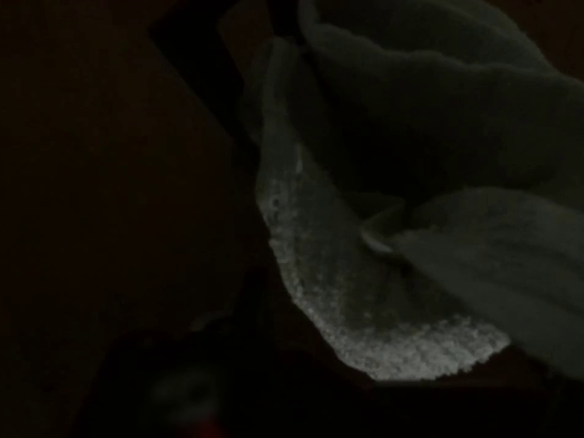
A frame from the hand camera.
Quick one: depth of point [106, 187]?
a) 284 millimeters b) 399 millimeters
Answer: a
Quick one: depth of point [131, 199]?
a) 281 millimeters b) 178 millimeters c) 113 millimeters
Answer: a
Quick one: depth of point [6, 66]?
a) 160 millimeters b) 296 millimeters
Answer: b
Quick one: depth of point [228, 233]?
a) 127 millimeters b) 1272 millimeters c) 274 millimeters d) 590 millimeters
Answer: c
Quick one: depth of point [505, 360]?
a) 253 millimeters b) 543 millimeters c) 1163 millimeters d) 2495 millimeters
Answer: a
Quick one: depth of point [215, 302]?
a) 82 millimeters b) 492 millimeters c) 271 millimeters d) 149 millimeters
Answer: c
